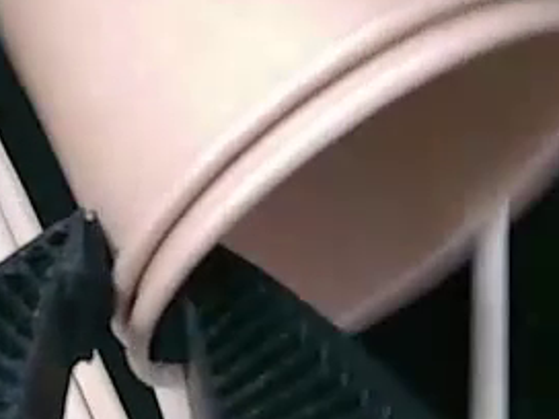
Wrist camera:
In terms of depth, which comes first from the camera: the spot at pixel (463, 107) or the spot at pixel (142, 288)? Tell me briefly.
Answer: The spot at pixel (142, 288) is nearer the lens.
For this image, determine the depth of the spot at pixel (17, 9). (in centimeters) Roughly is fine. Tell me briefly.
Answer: Its depth is about 14 cm.
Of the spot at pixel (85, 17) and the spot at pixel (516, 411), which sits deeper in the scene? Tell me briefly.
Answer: The spot at pixel (516, 411).
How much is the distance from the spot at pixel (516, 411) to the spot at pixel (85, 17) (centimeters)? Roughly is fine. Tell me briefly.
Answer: Somewhere around 10 cm.
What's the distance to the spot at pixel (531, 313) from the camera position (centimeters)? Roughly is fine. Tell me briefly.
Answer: Around 17 cm.
